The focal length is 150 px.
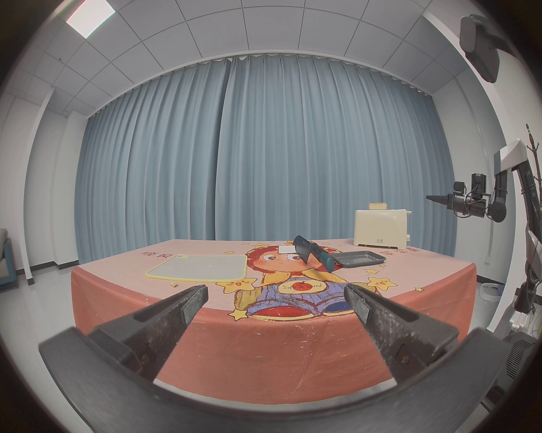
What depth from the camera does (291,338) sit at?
171mm

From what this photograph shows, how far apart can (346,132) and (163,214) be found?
6.450ft

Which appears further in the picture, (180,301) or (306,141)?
(306,141)

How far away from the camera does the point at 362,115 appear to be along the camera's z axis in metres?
1.240

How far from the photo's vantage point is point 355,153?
125.9 cm

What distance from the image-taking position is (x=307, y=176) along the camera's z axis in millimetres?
1226

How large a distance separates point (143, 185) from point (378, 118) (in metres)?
2.671

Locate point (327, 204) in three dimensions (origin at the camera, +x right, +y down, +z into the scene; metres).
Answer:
(0.497, -0.092, 1.237)

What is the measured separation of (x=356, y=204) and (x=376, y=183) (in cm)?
33.1

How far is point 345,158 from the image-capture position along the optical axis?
4.105ft

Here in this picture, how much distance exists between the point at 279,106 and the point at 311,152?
0.573m

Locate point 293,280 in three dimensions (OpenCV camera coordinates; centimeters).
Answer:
(5.0, 14.3, 30.9)

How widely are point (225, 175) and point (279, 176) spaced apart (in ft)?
1.545

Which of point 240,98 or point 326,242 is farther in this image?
point 240,98

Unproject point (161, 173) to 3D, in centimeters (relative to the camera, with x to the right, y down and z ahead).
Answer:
(-109.9, -41.9, 125.2)

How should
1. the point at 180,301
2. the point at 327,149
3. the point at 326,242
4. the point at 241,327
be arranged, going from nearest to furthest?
the point at 180,301 → the point at 241,327 → the point at 326,242 → the point at 327,149

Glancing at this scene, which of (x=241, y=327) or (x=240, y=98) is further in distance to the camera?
(x=240, y=98)

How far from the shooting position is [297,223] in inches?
49.13

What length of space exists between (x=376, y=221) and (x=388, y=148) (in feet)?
4.361

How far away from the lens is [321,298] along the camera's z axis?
0.744 feet

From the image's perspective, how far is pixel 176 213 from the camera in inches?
49.55

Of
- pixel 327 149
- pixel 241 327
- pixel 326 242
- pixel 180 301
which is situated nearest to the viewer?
pixel 180 301

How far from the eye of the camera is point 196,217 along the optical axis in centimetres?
124.0
